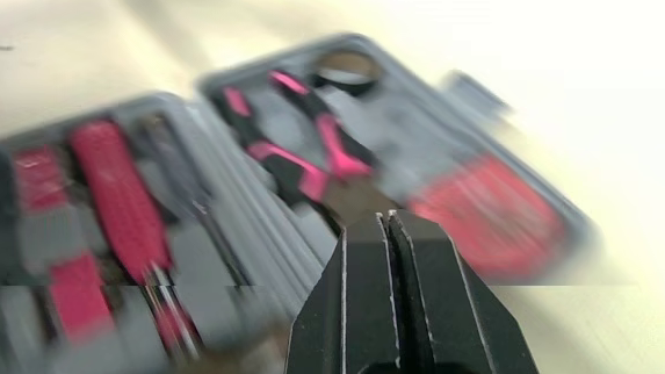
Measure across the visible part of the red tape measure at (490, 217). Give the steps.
True size ≈ 6.1 cm
Opposite edges: (447, 175), (543, 268)
Apparent size = √((543 − 447)² + (268 − 175)²) = 134 px
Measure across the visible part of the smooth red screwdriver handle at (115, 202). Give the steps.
True size ≈ 2.3 cm
Opposite edges: (97, 211), (146, 190)
Apparent size = √((146 − 97)² + (211 − 190)²) = 53 px
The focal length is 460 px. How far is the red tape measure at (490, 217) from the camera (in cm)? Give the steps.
Depth = focal length × true size ÷ apparent size = 460 × 6.1 ÷ 134 = 20.9 cm
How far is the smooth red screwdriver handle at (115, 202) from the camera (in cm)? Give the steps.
Depth = focal length × true size ÷ apparent size = 460 × 2.3 ÷ 53 = 20.0 cm
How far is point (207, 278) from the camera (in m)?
0.182
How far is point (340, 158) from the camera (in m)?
0.221
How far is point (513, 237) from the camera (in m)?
0.190
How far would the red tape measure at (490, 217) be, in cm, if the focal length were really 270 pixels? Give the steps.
Depth = focal length × true size ÷ apparent size = 270 × 6.1 ÷ 134 = 12.3 cm
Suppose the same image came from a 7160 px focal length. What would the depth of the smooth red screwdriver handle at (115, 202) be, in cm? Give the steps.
Depth = focal length × true size ÷ apparent size = 7160 × 2.3 ÷ 53 = 310.7 cm
